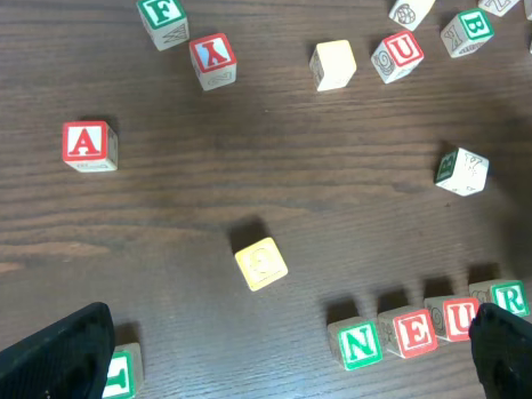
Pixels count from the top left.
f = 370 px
the yellow-faced cube at column 262, row 265 camera depth (m) = 0.269
the yellow-faced cube at column 262, row 265 lateral displacement from the gripper axis (m; use signs: + is right) = -0.019
TCP lateral offset to the green-lettered cube at column 163, row 15 (m; count right as positive) = -0.100
forward distance from the gripper tips along the approach axis to the green-lettered cube at column 163, row 15 (m) = 0.256
